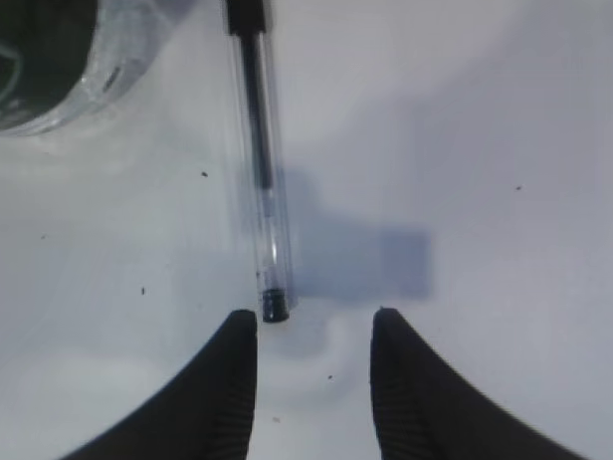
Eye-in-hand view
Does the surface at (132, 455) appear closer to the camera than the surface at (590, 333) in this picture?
yes

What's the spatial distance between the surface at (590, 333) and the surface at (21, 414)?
7.1 inches

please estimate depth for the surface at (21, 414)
6.3 inches

